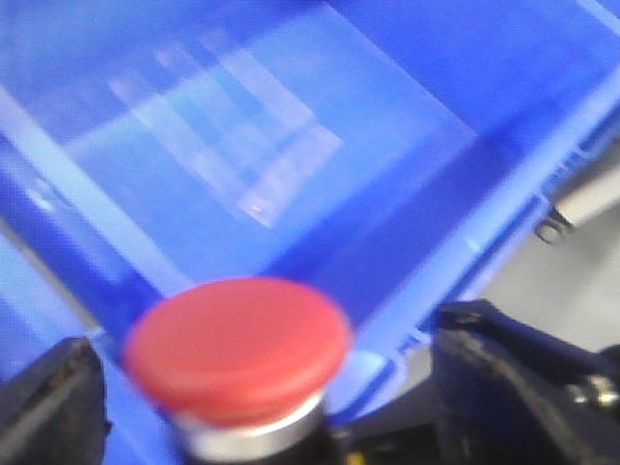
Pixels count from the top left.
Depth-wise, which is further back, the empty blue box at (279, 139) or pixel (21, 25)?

The empty blue box at (279, 139)

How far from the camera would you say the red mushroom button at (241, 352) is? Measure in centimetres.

12.2 cm

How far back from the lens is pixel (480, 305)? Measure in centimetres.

22.1 cm

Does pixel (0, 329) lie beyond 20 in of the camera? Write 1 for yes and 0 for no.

0

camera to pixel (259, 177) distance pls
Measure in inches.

21.3 in

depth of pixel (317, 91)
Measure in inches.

24.1 in

